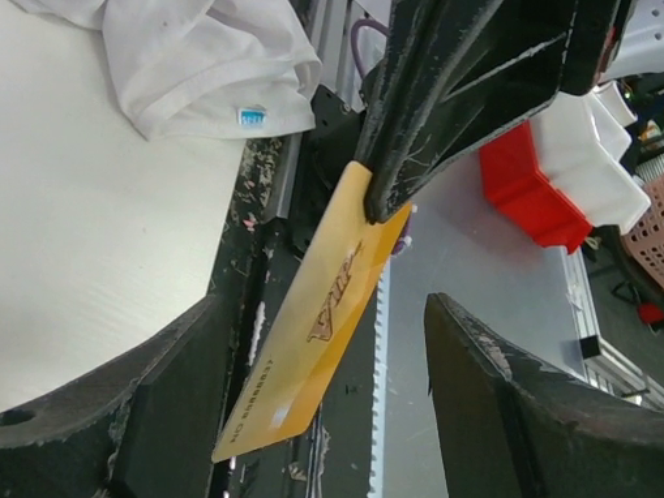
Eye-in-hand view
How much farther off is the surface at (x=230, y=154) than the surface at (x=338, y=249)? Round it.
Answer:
My estimate is 27 centimeters.
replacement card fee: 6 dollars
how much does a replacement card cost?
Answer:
a replacement card costs 6 dollars.
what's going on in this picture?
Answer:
a yellow card is held by a black clamp between two dark gripper fingers, with a white cloth on a pale surface to the left and a red and white container in the background.
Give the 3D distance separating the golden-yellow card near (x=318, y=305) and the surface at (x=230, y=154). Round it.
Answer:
It's about 29 centimeters.
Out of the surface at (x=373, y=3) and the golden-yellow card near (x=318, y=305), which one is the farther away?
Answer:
That would be the surface at (x=373, y=3).
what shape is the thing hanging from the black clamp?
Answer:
a flat rectangle
